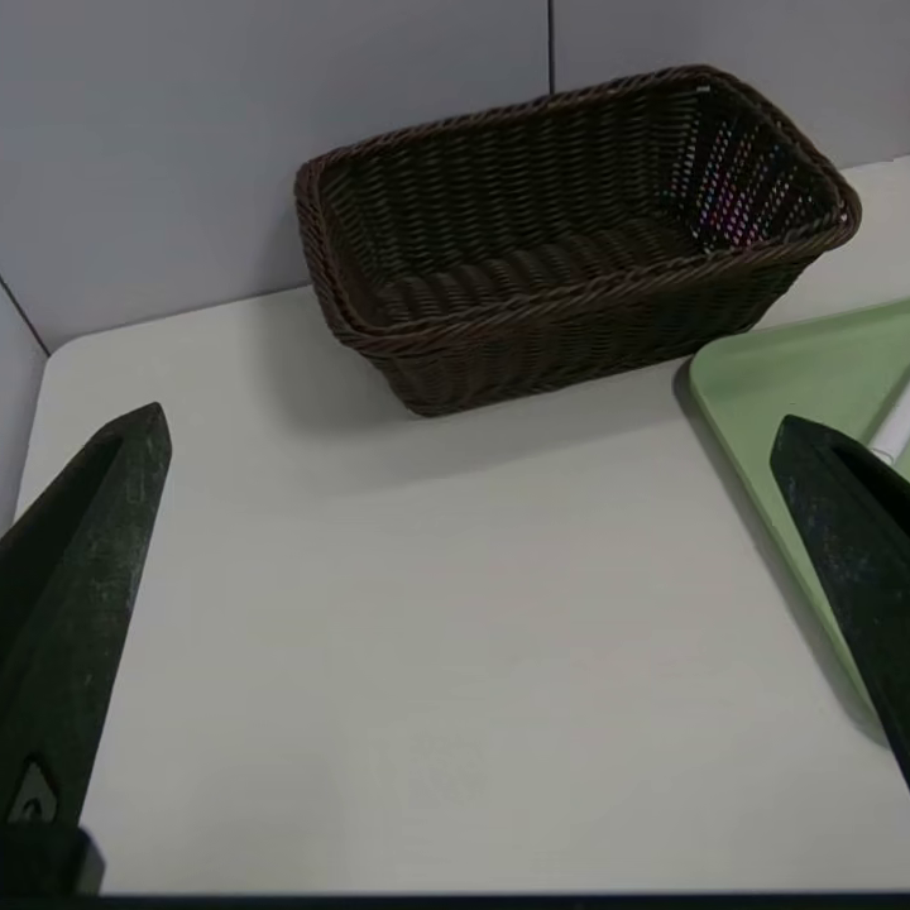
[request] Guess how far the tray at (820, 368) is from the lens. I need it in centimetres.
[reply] 48.8 cm
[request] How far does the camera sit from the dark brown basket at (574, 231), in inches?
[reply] 23.4 in
